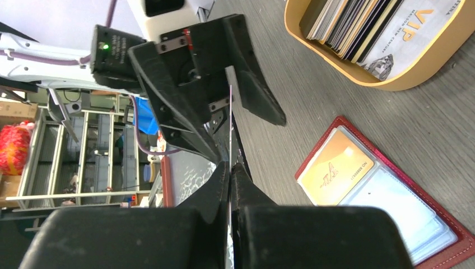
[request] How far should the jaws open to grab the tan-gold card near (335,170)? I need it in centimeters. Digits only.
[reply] 5.4
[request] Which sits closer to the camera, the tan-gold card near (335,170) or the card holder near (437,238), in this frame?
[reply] card holder
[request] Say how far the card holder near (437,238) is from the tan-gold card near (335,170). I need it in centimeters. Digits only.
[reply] 10.3
